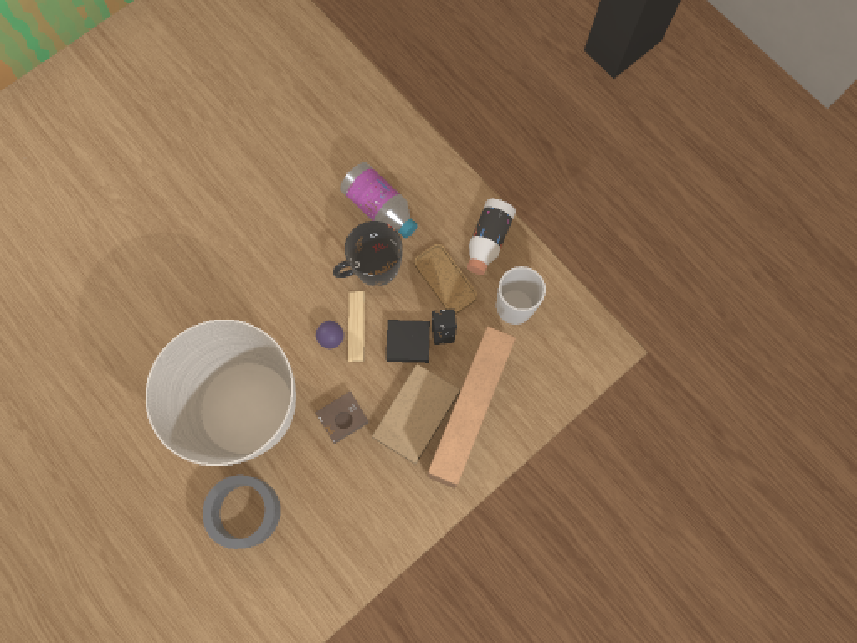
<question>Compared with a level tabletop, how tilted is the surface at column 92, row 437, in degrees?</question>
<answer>0 deg.</answer>
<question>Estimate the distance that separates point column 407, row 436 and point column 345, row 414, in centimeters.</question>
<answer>10.1 cm.</answer>
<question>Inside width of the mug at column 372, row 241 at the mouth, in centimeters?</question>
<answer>8.4 cm.</answer>
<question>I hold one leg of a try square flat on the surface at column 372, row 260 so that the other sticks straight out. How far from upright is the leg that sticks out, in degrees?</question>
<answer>0 deg.</answer>
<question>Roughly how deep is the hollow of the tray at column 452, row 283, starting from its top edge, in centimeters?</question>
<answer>0.8 cm.</answer>
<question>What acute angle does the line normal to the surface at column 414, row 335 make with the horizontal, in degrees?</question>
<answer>90 deg.</answer>
